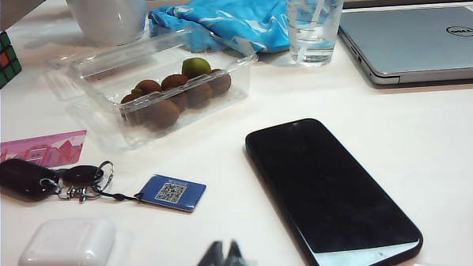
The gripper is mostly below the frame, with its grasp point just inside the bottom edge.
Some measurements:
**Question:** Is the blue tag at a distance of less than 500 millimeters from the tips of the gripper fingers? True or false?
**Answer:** True

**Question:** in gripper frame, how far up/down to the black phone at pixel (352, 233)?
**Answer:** Shift 118 millimeters down.

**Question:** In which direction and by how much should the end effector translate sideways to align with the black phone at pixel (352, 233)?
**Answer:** That's 73 millimeters right.

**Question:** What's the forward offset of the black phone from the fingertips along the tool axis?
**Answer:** Roughly 116 millimeters ahead of the tips.

